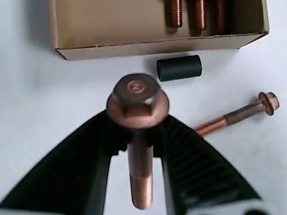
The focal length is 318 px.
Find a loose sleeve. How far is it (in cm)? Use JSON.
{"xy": [179, 69], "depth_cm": 26.9}
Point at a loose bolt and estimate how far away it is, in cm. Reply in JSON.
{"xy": [238, 112], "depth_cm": 27.9}
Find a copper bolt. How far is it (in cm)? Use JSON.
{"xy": [140, 167], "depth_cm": 13.3}
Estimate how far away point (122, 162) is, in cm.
26.7
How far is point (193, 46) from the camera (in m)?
0.270
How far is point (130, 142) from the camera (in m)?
0.123
